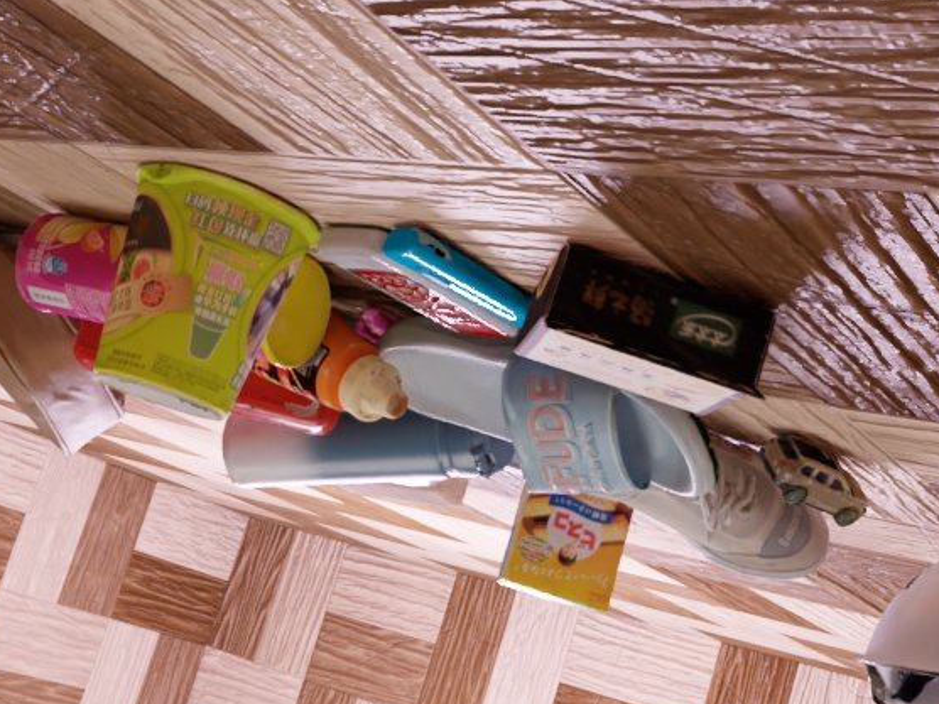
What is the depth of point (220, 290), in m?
0.825
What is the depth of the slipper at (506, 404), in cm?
97.2
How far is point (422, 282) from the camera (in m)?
0.894
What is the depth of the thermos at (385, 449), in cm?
114.8
